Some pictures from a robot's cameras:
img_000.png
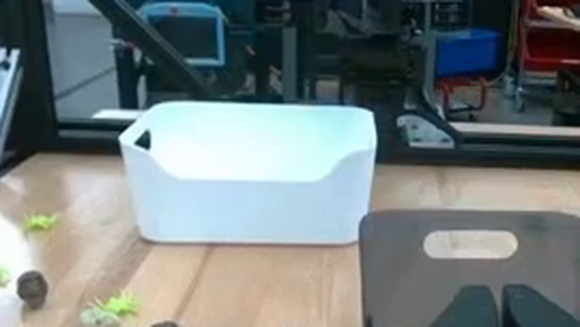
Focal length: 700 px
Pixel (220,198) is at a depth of 45.8 centimetres.
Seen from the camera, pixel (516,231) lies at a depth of 41.2 centimetres.
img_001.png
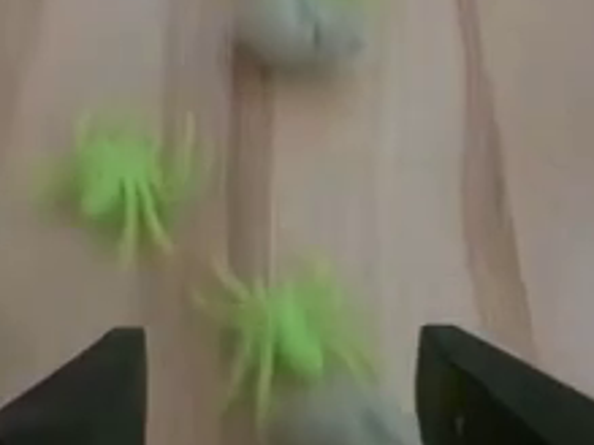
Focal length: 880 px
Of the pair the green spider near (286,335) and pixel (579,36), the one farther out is pixel (579,36).
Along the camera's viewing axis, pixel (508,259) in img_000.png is 41.4 centimetres out.
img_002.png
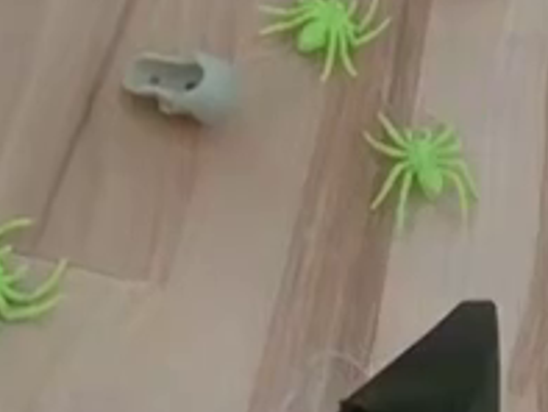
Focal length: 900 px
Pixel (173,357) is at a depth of 19.6 centimetres.
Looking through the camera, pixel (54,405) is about 18.8 centimetres away.
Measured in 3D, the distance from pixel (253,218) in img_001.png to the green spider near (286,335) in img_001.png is 2.3 centimetres.
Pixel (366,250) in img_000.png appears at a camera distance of 41.4 centimetres.
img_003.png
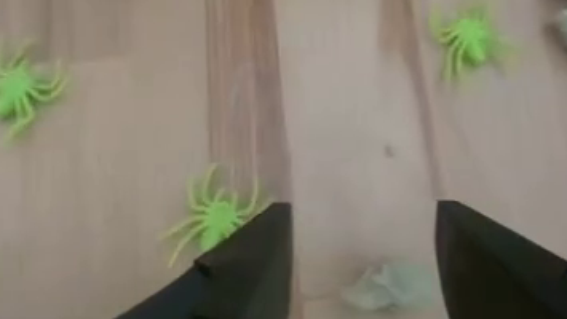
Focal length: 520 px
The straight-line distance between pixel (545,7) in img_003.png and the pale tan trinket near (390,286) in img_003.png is 11.3 centimetres.
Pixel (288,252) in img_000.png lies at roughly 45.7 centimetres from the camera.
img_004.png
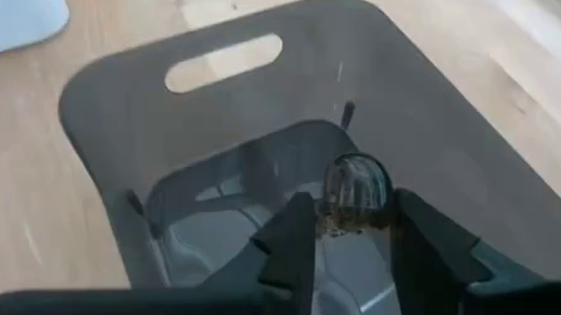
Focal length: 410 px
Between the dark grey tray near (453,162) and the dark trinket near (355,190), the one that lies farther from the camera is the dark grey tray.
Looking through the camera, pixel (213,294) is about 3.7 centimetres away.
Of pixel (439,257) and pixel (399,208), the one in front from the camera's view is pixel (439,257).
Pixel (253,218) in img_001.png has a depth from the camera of 15.4 centimetres.
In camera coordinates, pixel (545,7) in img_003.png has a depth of 17.7 centimetres.
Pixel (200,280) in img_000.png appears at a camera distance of 42.6 centimetres.
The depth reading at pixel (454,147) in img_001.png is 17.9 centimetres.
